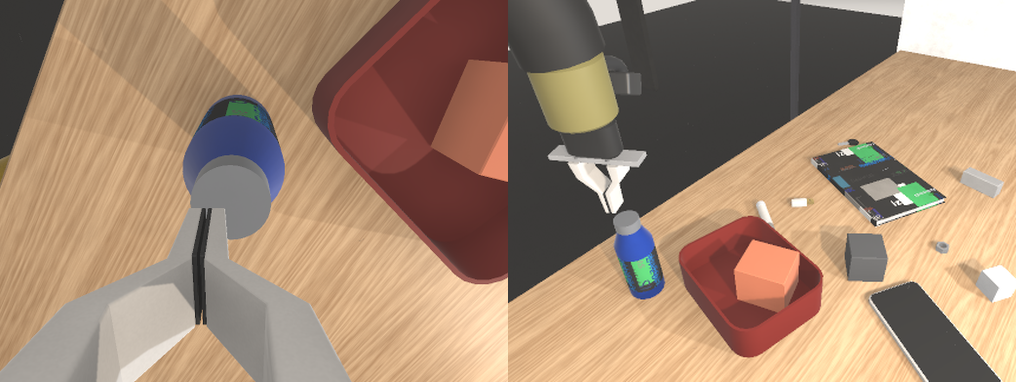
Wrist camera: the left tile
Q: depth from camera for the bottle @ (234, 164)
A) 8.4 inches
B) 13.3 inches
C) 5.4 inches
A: C
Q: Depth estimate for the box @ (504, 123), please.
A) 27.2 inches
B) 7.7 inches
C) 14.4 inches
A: B
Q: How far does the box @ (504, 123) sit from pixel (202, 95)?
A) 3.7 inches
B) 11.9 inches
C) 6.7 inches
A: C
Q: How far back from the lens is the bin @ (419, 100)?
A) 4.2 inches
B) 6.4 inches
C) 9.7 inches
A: C
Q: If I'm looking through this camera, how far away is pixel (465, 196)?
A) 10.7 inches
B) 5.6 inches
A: A
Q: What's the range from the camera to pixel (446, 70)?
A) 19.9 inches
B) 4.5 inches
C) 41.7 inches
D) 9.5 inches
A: D
